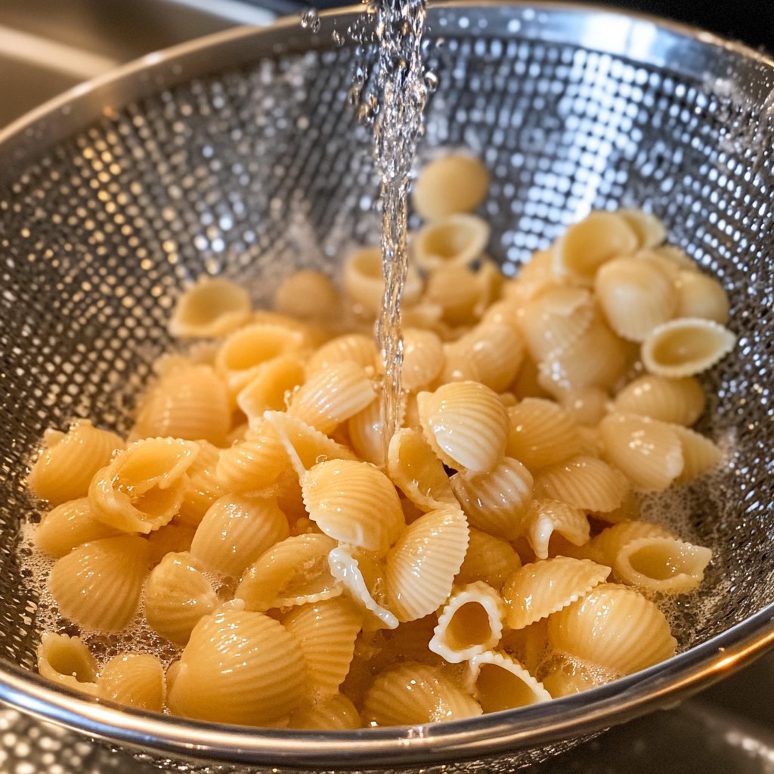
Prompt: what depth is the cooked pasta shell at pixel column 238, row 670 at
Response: 28.5 cm

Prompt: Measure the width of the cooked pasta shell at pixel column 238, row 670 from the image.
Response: 2.5 cm

